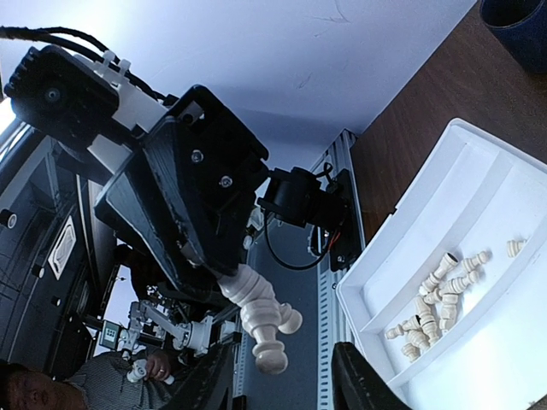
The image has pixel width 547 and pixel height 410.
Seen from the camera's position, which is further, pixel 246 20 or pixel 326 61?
pixel 326 61

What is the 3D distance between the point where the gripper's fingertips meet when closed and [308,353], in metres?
0.415

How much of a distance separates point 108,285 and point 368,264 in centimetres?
337.2

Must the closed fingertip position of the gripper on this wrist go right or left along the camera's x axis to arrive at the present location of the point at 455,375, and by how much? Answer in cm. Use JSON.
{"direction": "right", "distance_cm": 17.0}

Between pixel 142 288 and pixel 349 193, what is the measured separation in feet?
7.716

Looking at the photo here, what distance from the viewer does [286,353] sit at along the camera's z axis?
51.5cm

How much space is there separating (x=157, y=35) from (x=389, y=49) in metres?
0.448

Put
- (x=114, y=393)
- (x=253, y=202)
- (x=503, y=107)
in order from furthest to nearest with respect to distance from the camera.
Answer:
1. (x=114, y=393)
2. (x=503, y=107)
3. (x=253, y=202)

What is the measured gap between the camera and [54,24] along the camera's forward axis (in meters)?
0.414

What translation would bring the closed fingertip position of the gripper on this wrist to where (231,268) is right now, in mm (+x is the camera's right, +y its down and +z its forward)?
(-18, -31, 7)

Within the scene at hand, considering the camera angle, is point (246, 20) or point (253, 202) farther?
point (246, 20)

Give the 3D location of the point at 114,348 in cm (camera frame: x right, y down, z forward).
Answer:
(-167.2, 148.4, 238.3)

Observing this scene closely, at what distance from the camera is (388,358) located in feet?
0.969

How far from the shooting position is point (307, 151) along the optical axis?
689 mm

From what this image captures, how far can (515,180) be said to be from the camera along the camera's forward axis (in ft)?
0.729

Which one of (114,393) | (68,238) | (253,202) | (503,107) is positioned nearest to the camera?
(253,202)

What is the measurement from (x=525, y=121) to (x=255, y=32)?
45.5 cm

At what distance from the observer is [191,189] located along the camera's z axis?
0.114 m

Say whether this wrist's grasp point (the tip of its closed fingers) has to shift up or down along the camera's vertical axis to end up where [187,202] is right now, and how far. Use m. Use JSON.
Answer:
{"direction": "up", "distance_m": 0.055}

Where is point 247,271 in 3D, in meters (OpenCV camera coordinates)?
(-0.012, 0.027, 0.112)

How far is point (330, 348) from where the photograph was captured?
16.05 inches

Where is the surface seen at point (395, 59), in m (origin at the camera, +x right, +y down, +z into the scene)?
(0.226, -0.276, 0.482)

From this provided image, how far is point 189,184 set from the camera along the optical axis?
11.4 cm

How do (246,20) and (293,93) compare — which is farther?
(293,93)

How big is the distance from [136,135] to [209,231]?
3.21 inches

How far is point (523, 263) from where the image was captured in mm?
185

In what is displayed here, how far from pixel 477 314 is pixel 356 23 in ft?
1.591
